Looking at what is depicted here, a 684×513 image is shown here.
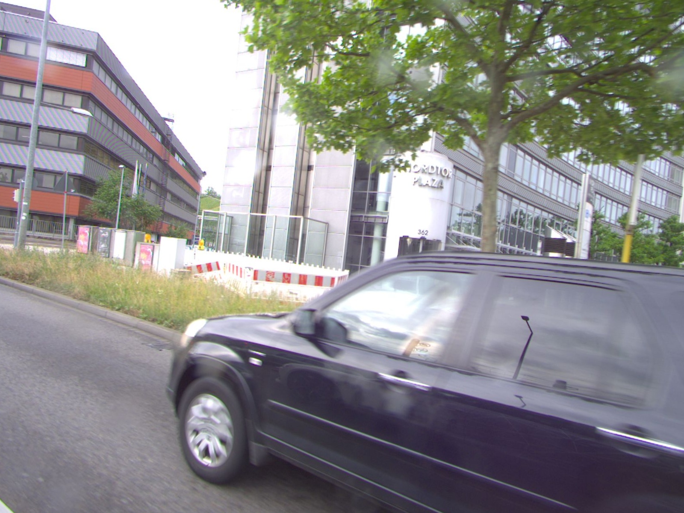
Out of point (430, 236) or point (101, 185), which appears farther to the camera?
point (101, 185)

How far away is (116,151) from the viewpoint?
52101 mm

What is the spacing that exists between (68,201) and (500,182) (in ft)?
156

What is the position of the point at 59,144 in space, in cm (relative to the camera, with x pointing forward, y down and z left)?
(4355, -1063, 2780)

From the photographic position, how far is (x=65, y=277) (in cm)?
1017

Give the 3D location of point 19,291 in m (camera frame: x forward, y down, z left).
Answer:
(9.84, 0.76, 7.19)

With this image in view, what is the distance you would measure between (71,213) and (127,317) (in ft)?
140

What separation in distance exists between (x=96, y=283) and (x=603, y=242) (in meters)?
31.9

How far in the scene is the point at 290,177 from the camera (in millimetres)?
24476

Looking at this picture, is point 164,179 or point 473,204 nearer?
point 473,204

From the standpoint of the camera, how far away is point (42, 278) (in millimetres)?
10322

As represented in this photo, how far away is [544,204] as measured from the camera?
33.0 m

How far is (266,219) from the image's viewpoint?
986 inches

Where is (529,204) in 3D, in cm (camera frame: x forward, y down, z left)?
(3156, -385, -1430)

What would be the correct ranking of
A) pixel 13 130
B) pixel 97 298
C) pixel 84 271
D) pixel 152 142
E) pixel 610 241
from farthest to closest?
1. pixel 152 142
2. pixel 13 130
3. pixel 610 241
4. pixel 84 271
5. pixel 97 298

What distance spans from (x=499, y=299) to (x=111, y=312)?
773cm

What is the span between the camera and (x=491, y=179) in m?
5.91

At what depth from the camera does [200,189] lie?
50.6 meters

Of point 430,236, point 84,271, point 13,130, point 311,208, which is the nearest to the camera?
point 84,271

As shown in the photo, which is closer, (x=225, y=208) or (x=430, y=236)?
(x=430, y=236)

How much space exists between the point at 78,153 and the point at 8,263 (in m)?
37.3

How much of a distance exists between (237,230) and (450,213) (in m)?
12.8

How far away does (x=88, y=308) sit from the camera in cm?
833
